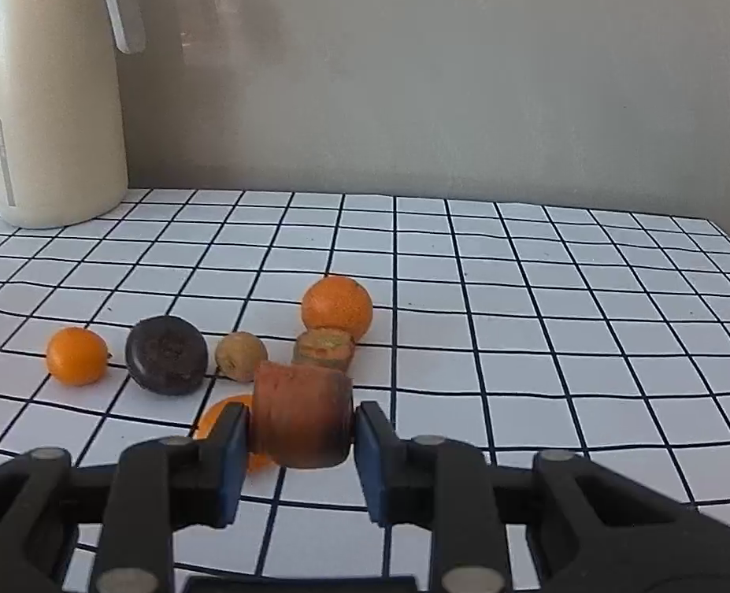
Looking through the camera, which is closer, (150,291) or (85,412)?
(85,412)

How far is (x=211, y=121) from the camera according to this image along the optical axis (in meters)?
0.547

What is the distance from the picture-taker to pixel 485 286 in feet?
1.330

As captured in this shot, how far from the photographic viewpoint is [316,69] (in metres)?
0.520

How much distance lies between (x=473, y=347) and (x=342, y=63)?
0.313 m

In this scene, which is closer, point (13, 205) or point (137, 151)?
point (13, 205)

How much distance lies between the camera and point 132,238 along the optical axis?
44.8 centimetres

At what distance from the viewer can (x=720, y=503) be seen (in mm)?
229

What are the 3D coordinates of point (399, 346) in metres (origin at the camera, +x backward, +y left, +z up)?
(-0.340, -0.020, -0.029)

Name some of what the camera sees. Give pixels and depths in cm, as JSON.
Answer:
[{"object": "carrot stub", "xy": [303, 413], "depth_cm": 13.6}, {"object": "table", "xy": [632, 294], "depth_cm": 39.9}, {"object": "small orange", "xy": [77, 355], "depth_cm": 27.8}, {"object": "cream jug", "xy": [50, 82], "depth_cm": 40.4}, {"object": "dark round fruit", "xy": [165, 355], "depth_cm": 28.0}, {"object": "cut carrot chunk", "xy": [323, 350], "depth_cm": 29.2}]

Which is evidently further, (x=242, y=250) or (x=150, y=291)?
(x=242, y=250)

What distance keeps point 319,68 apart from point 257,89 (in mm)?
63

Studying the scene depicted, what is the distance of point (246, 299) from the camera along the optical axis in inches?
14.76

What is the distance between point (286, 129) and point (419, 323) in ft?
0.914

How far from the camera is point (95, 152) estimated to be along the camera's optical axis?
0.457 m

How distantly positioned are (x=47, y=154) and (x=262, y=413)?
402 mm

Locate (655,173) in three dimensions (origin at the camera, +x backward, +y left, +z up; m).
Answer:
(-0.547, -0.303, 0.123)

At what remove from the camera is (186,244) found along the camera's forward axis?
44.5cm
